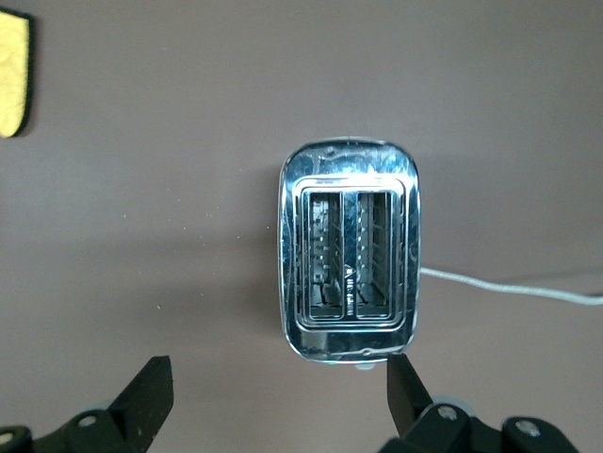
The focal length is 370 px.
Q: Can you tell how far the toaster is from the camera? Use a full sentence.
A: The depth at the toaster is 396 mm.
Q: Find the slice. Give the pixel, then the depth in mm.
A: I can't see the slice here.
